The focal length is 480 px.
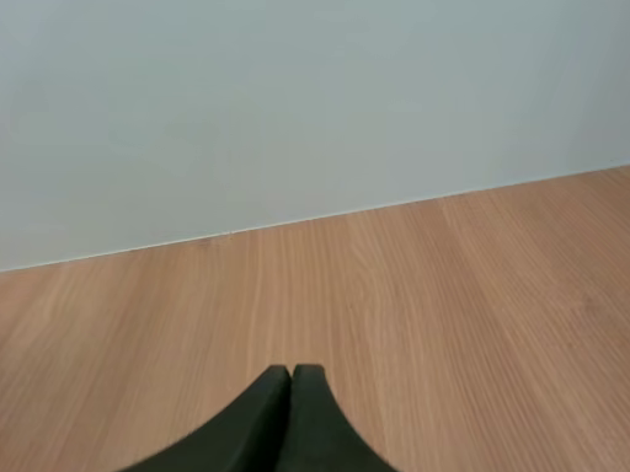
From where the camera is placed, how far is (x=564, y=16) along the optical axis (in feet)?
1.16

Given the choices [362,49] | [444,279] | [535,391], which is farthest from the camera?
[362,49]

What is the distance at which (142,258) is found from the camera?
43.8 cm

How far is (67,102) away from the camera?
0.38 m

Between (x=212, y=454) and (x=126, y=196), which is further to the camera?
(x=126, y=196)

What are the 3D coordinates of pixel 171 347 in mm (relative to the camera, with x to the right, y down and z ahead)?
(-98, 76, 330)

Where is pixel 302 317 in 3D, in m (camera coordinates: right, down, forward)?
(-0.009, 0.057, 0.330)

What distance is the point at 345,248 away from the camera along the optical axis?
39.0 centimetres

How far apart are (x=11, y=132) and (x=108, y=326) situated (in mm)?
172

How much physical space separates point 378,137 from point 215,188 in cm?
14.6

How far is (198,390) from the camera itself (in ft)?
0.96

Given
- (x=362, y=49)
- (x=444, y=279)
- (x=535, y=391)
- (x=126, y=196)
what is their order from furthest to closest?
1. (x=126, y=196)
2. (x=362, y=49)
3. (x=444, y=279)
4. (x=535, y=391)

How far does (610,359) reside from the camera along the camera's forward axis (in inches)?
9.91

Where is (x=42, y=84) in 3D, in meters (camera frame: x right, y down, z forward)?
(-0.202, -0.113, 0.370)

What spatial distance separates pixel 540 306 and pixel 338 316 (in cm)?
13.2

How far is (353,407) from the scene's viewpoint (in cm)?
25.9

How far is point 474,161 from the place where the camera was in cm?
41.6

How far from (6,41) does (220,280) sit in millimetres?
226

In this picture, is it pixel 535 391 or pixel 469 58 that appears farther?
pixel 469 58

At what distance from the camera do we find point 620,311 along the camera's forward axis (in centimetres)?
27.9

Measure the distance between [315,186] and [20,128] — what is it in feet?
0.77

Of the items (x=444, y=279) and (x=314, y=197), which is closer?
(x=444, y=279)

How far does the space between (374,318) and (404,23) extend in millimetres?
218
